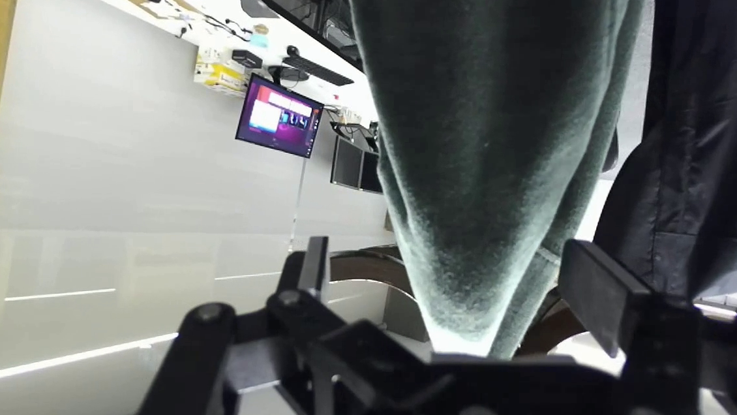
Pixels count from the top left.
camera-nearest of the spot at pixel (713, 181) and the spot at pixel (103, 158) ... the spot at pixel (713, 181)
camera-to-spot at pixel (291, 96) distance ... 2.18 meters
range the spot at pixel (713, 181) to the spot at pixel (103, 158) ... 1.93 meters
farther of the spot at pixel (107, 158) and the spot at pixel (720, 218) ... the spot at pixel (107, 158)
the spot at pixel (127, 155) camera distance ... 1.87 meters
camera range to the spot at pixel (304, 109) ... 2.27 meters
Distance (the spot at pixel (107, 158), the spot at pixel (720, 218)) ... 1.94 meters
